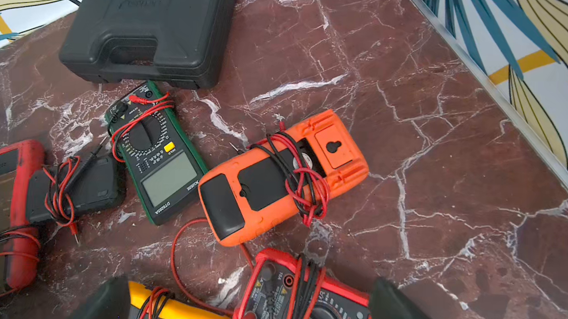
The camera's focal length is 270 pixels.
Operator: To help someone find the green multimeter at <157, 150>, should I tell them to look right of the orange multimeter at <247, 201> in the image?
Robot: No
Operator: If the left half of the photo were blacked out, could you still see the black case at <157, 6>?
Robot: No
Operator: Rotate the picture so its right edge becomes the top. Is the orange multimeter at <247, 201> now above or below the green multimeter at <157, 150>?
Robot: Above
